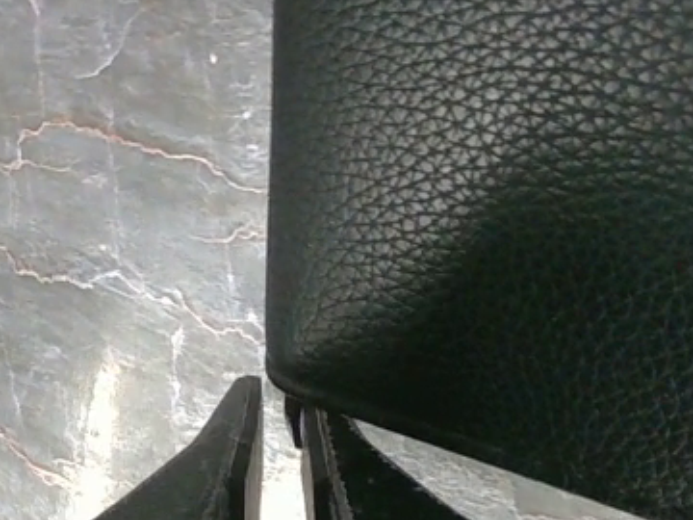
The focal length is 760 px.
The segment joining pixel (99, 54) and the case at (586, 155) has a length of 9.5 cm.
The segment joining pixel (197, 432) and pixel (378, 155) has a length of 5.2 cm.
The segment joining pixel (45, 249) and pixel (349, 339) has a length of 8.0 cm.
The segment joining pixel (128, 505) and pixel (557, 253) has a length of 7.3 cm.
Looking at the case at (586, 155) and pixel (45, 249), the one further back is pixel (45, 249).
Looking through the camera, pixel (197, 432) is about 11.0 cm away.
